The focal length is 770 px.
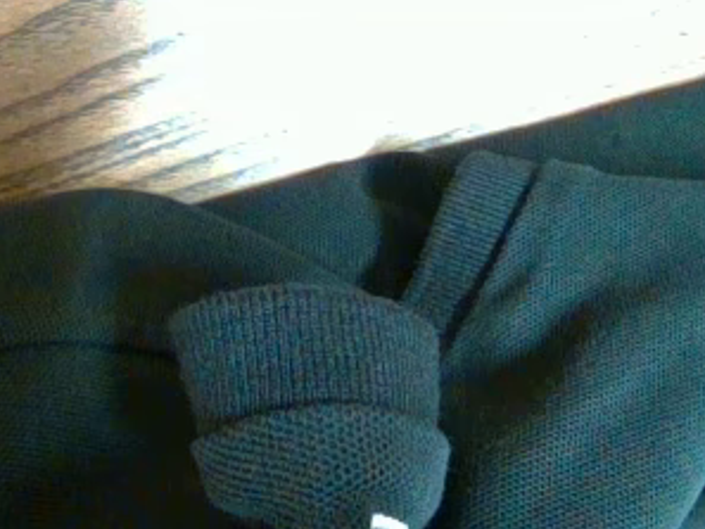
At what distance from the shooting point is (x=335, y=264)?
0.615 feet

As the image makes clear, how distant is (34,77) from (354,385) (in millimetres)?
114

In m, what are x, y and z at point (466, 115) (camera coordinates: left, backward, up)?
(-0.028, -0.191, 0.036)

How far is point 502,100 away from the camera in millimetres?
191

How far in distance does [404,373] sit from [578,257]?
0.297 ft

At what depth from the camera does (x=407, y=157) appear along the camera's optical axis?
0.622 ft

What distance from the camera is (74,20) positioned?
0.166m

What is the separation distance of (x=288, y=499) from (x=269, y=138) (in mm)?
111

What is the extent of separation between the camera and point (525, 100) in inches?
7.58

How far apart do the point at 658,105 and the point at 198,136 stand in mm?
116

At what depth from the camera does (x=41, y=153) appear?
17.3 centimetres

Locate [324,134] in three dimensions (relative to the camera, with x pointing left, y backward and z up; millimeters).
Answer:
(7, -185, 31)

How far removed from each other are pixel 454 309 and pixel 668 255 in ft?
0.170

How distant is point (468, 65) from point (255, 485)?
12.8 cm

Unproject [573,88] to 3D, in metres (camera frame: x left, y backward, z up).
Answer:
(-0.055, -0.194, 0.043)

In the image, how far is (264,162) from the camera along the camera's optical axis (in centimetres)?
18.4

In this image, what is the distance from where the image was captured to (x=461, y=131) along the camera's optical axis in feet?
0.629

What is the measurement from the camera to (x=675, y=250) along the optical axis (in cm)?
17.8
